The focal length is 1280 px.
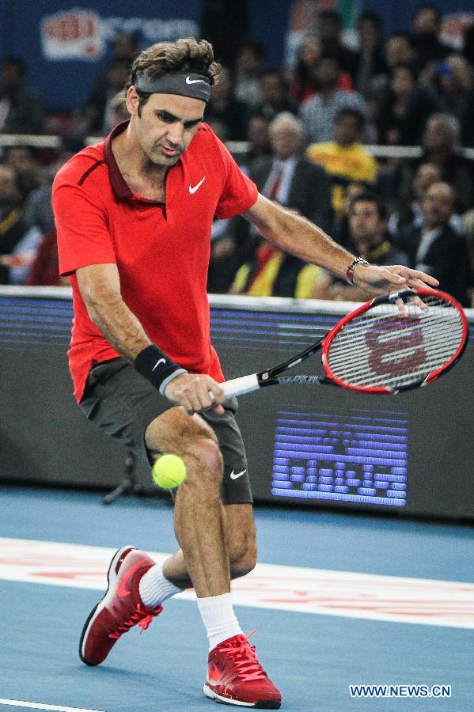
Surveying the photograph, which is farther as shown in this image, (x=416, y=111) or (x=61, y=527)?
(x=416, y=111)

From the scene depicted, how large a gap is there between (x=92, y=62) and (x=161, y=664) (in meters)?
14.5

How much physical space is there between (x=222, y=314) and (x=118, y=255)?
4.02 m

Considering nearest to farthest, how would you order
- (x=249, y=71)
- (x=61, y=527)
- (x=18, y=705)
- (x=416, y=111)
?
(x=18, y=705) < (x=61, y=527) < (x=416, y=111) < (x=249, y=71)

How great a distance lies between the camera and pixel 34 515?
8055 mm

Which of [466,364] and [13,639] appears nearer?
[13,639]

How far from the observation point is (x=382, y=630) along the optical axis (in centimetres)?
543

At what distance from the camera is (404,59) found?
12766 mm

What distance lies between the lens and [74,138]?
13.3 meters

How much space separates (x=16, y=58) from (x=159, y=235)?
14.3m

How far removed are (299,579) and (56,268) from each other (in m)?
4.58

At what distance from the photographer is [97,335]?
15.0 feet

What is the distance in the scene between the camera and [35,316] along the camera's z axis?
28.8 ft

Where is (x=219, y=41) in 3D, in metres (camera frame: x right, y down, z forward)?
(-0.22, -4.06, 16.47)

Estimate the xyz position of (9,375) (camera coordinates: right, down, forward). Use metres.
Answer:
(-1.58, 0.13, 8.86)

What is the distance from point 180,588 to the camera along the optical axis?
4.65 meters

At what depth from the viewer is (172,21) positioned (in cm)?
1778

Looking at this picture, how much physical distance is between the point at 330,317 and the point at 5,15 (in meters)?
11.9

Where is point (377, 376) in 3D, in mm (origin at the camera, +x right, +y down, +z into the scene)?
(525, 75, 4758)

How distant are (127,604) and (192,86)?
6.19 feet

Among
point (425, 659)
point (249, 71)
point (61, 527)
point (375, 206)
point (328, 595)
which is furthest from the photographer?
point (249, 71)

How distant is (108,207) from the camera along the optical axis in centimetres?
440
